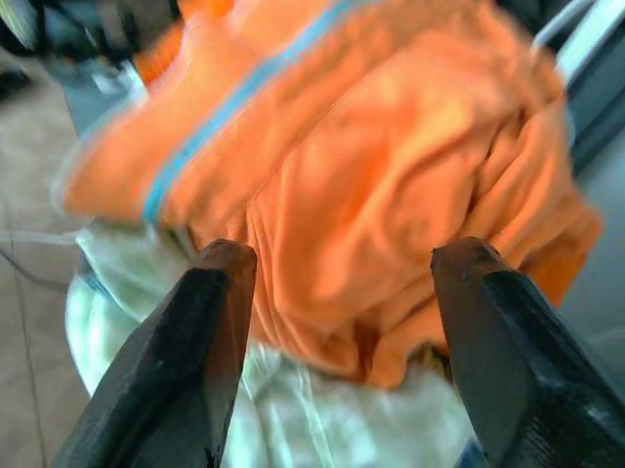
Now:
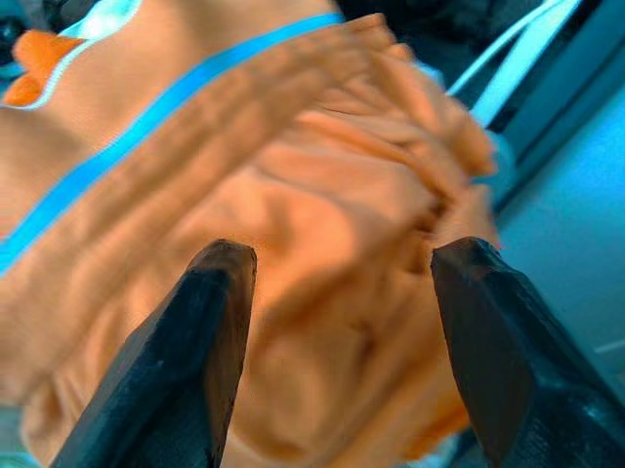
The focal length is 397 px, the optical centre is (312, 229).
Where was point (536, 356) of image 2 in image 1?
on the gripper
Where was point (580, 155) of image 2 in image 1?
out of view
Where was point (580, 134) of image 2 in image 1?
out of view
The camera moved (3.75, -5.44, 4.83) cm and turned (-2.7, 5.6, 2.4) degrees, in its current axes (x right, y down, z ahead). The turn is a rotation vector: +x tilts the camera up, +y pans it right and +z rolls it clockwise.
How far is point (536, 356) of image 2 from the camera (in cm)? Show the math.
In image 1: it moves with the camera, so can't triangulate
Depth by eye ≈ 6.0 cm
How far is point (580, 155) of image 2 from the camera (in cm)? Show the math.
In image 1: out of view, so can't triangulate
Depth by eye ≈ 56.7 cm
